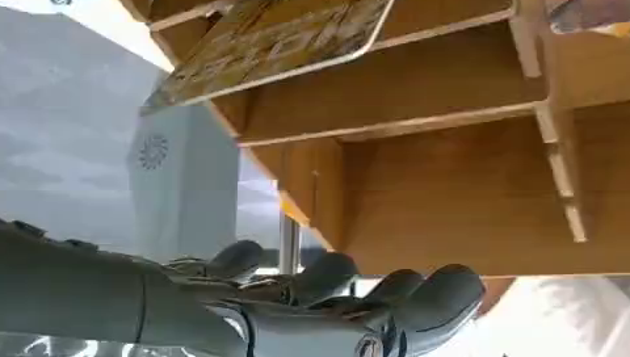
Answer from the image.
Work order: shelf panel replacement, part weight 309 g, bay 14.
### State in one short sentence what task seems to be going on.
A dark robotic hand appears to be working near a wooden shelving unit, perhaps to handle an item there.

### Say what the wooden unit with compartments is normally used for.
Storing or displaying items.

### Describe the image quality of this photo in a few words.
Slightly blurry, with overexposed bright areas.

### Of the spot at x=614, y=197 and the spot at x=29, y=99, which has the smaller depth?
spot at x=614, y=197

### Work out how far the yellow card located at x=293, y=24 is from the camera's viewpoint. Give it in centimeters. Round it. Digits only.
11

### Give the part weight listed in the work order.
309 g

